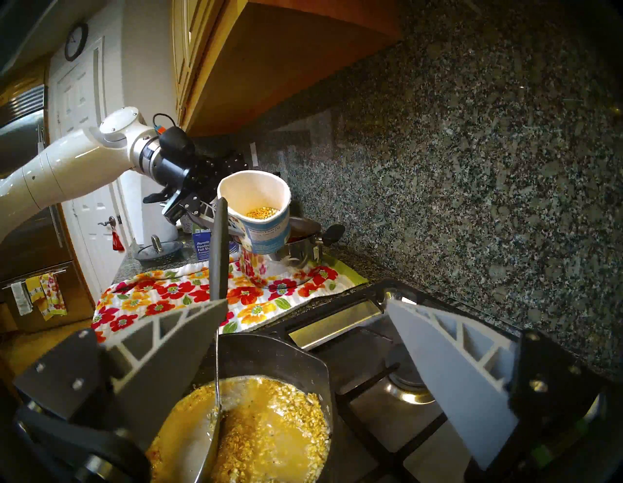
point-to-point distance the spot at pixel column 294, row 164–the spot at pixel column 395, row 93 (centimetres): 46
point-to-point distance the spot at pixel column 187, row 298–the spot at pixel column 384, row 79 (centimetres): 59
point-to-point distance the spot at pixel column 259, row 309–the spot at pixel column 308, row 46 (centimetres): 49
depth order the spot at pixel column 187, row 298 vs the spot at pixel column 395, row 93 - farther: spot at pixel column 187, row 298
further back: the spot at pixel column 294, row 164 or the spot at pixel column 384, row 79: spot at pixel column 294, row 164
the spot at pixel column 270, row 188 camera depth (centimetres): 31
